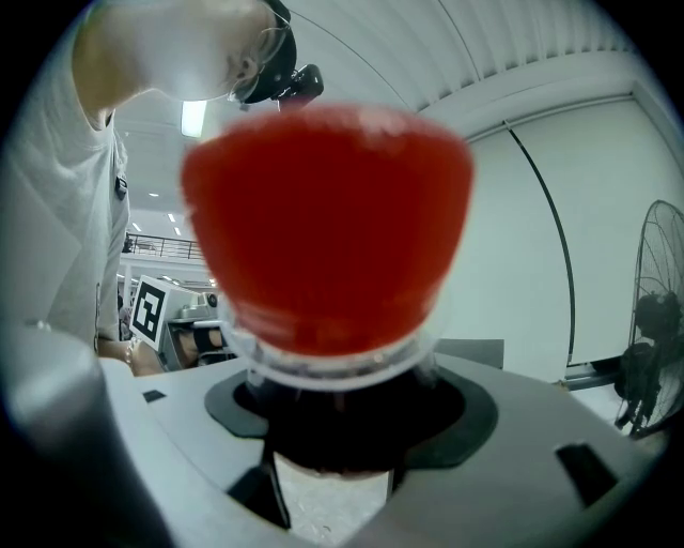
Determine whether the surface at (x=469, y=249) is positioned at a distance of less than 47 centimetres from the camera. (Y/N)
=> N
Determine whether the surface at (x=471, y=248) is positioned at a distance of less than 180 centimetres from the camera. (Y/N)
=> Y
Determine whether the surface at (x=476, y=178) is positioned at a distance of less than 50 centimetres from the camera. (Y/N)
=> N
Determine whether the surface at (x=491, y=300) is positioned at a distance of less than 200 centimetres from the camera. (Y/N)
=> Y
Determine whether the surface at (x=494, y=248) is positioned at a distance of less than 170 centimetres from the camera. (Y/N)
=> Y
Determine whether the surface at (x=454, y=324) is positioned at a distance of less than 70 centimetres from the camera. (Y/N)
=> N
